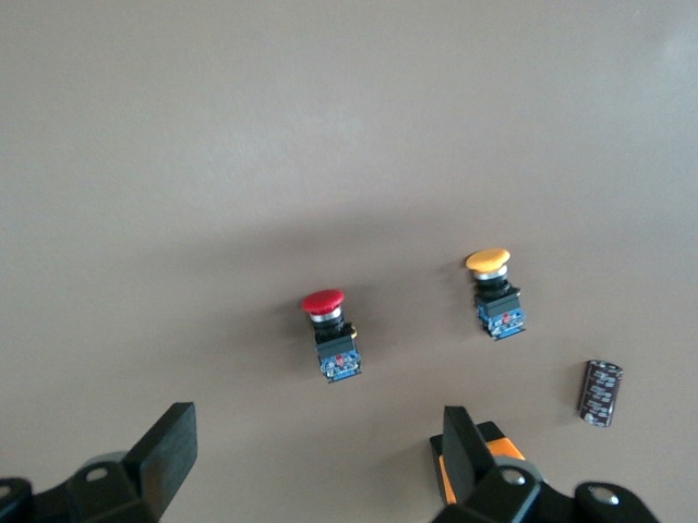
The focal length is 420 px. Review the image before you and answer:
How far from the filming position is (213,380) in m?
0.398

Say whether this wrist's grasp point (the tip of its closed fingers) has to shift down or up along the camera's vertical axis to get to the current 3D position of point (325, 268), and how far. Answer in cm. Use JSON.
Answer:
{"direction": "up", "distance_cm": 5.5}

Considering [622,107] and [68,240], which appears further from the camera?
[622,107]

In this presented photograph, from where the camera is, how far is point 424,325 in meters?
0.413

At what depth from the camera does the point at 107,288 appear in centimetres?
37.1

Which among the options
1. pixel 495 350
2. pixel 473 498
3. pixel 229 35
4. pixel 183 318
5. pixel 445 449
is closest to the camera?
pixel 473 498

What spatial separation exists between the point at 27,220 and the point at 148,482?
33.6 centimetres

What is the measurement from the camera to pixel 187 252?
37.4 centimetres

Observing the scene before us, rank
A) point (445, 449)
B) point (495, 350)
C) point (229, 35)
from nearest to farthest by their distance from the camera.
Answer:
point (445, 449), point (229, 35), point (495, 350)

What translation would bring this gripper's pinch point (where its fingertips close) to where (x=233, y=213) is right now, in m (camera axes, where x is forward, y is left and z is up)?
(0.208, 0.093, 0.104)

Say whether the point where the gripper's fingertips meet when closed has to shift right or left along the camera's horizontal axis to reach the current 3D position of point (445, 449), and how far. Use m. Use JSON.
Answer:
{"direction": "right", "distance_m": 0.042}

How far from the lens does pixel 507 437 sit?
447 mm

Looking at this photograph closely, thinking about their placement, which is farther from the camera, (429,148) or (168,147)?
(429,148)

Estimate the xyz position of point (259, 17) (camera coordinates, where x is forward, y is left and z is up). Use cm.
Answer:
(34.6, 7.7, 20.3)

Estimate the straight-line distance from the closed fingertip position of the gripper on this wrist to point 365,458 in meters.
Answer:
0.303

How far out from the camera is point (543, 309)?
42.5cm

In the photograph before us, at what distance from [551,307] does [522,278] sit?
4.6 cm

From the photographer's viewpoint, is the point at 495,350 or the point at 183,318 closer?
the point at 183,318

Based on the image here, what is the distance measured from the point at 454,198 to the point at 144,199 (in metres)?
0.276

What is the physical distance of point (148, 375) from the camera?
38.9 centimetres

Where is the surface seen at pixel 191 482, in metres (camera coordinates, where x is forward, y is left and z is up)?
(0.413, 0.158, -0.217)

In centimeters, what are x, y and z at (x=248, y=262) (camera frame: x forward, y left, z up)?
(38.2, 9.4, 0.1)

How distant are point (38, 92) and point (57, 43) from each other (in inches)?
1.64

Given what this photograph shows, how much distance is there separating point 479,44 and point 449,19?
3.4cm

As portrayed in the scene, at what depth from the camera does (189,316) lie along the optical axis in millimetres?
384

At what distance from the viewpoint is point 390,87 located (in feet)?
1.209

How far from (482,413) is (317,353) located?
193mm
